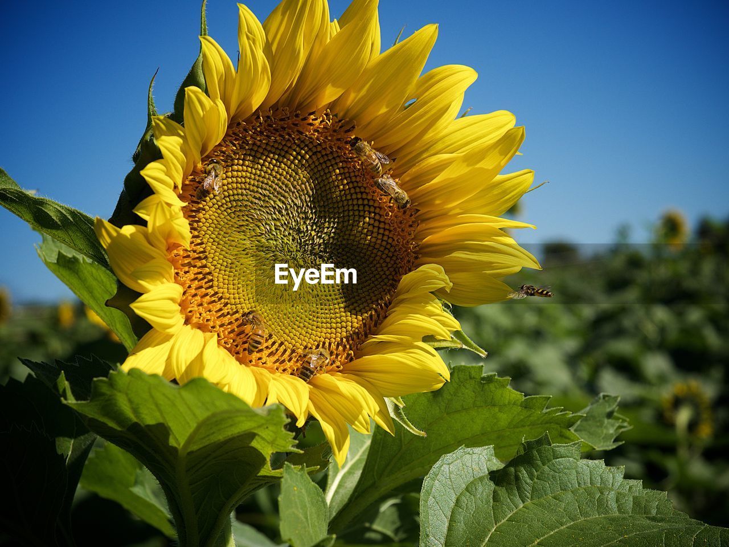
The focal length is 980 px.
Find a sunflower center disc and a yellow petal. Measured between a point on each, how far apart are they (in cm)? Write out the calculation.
Sunflower center disc: pixel (294, 229), depth ≈ 33.2 cm
Yellow petal: pixel (474, 247), depth ≈ 32.6 cm
Gap in the image plane ≈ 6.1 cm
Depth gap = 33.2 − 32.6 = 0.6 cm
Total distance = √(gap in the image plane² + depth gap²) = √(6.1² + 0.6²) = 6.1 cm
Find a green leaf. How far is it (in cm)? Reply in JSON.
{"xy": [445, 433], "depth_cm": 31.7}
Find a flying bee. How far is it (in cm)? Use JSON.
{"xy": [531, 292], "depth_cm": 34.7}
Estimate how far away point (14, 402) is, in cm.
31.4
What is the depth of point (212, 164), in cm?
30.8
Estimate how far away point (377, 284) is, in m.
0.34
